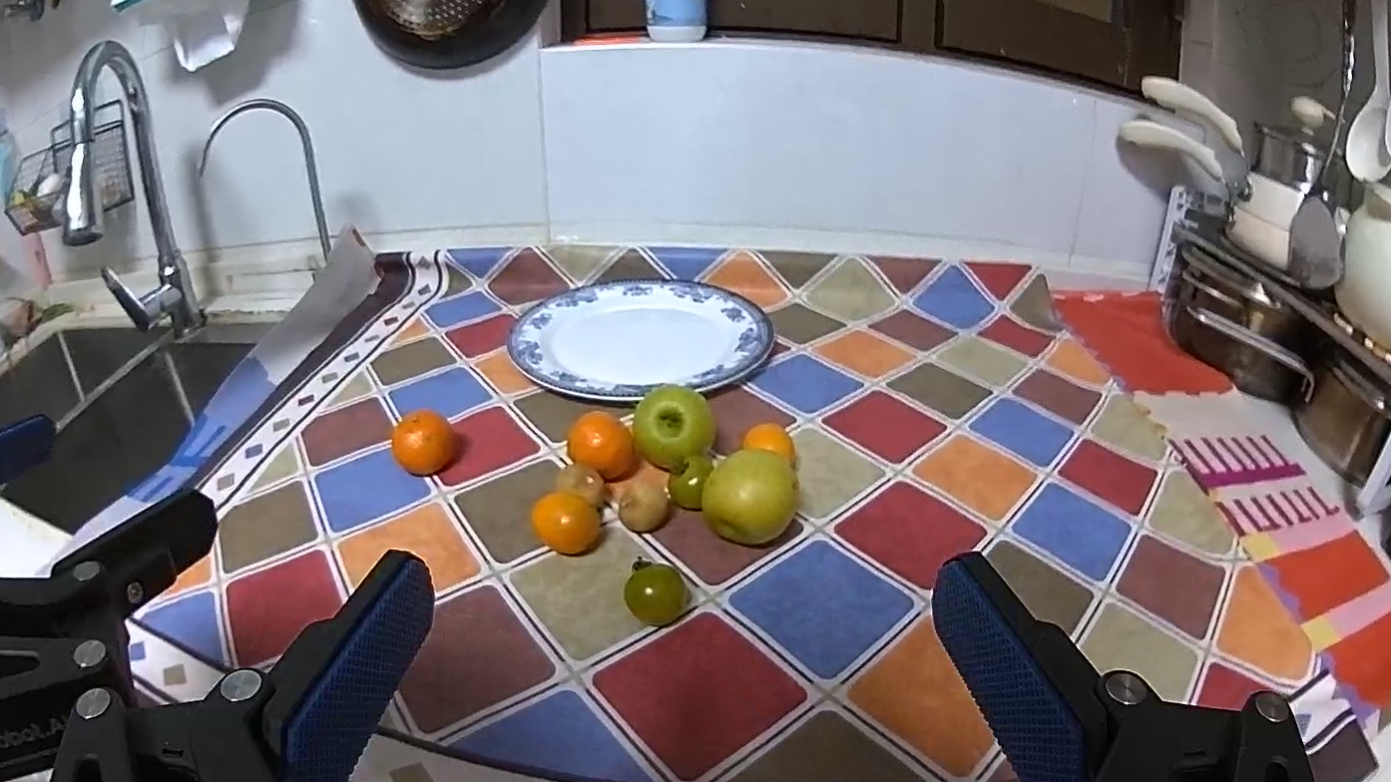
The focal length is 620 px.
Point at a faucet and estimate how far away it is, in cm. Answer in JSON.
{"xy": [172, 300], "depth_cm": 56.9}
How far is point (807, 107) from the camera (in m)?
0.56
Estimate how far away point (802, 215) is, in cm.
61.4
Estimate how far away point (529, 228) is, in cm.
63.6
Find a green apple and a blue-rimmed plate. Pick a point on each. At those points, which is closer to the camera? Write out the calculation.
Green apple: pixel (676, 426), depth ≈ 35.5 cm
Blue-rimmed plate: pixel (615, 340), depth ≈ 52.1 cm
Depths: 35.5 < 52.1
Closer: green apple
